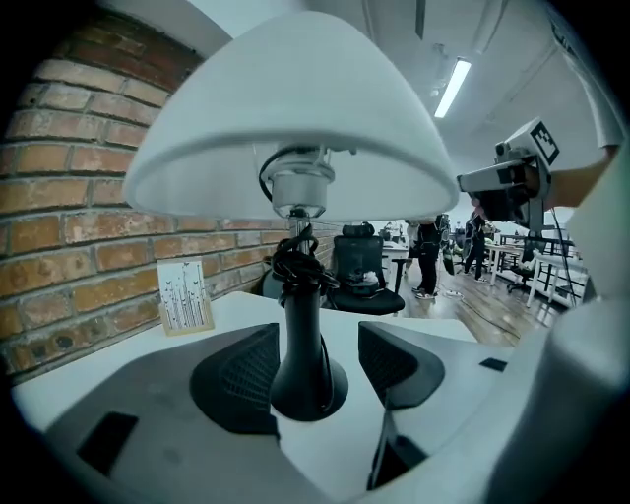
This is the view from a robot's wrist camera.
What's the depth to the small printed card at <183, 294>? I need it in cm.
About 21.8 centimeters.
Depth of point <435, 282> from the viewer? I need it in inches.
It's roughly 66.8 inches from the lens.
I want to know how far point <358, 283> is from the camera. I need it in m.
Around 1.138 meters.
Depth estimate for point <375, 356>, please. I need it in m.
Around 0.070 meters.
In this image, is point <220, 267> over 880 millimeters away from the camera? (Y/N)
N
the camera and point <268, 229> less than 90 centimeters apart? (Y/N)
Y
